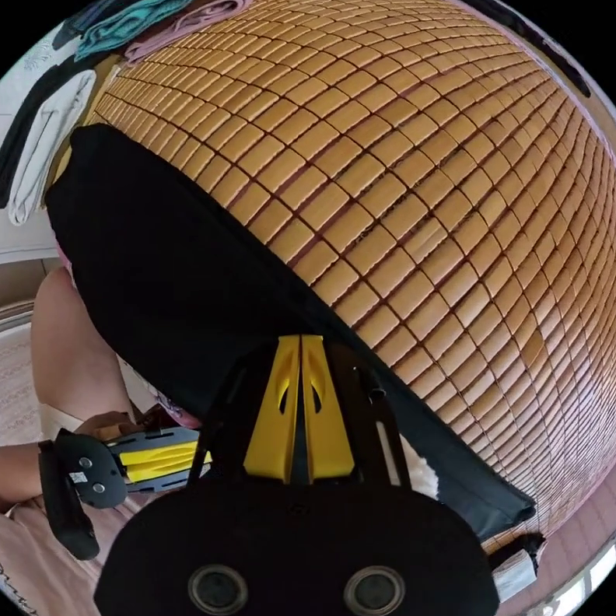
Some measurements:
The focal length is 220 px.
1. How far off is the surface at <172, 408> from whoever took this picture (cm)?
20.8 cm
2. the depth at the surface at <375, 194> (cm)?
15.9 cm
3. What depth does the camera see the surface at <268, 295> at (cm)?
17.5 cm
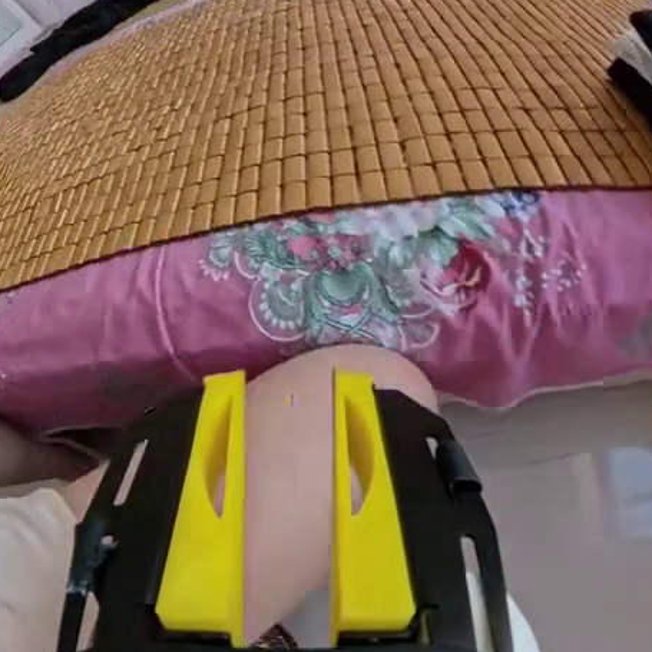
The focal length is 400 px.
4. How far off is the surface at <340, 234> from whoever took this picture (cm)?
34.2 cm
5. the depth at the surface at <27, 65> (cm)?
92.0 cm
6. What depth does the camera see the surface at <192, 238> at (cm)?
38.2 cm
